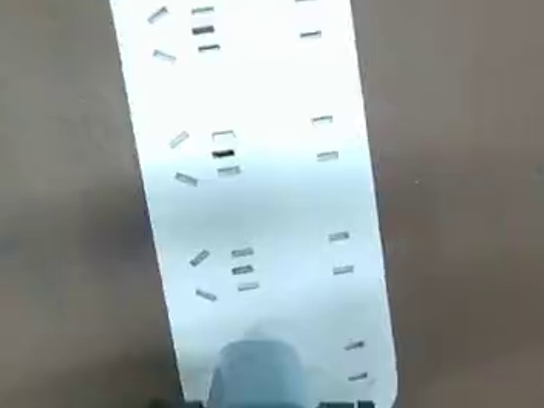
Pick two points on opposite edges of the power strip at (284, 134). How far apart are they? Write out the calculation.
Physical span ≈ 8.0 cm
Opposite edges: (138, 154), (365, 123)
Apparent span = √((365 - 138)² + (154 - 123)²) = 229 px
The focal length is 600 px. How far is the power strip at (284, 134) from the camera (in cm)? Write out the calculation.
Distance = focal length · physical span / apparent span = 600 · 8.0 / 229 = 21.0 cm
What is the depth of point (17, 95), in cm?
21.4
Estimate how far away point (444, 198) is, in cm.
24.2
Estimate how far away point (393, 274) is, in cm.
24.4
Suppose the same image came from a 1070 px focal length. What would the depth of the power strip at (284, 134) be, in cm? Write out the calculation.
Distance = focal length · physical span / apparent span = 1070 · 8.0 / 229 = 37.4 cm
